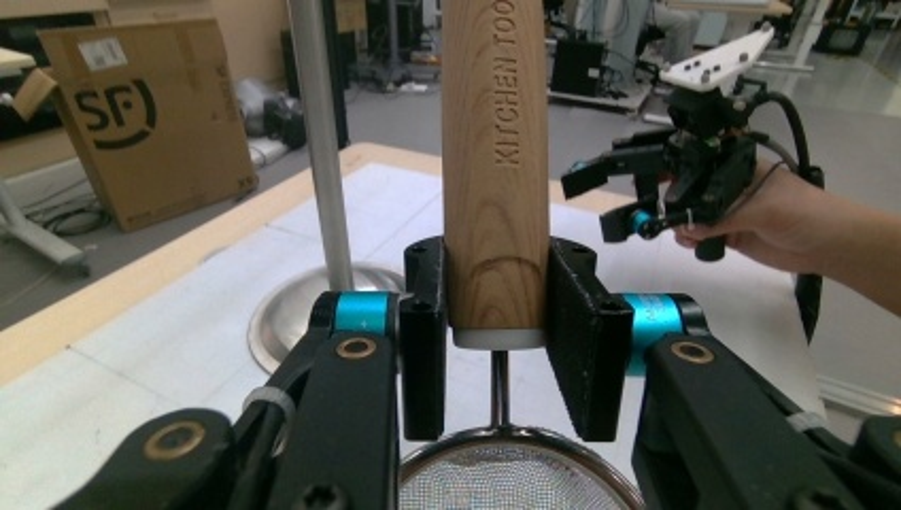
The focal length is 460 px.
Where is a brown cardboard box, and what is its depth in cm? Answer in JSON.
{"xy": [145, 94], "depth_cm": 153.3}
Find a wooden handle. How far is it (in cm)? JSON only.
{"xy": [504, 309], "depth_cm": 9.8}
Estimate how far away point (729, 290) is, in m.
0.420
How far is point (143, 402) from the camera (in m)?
0.300
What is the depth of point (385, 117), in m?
2.962
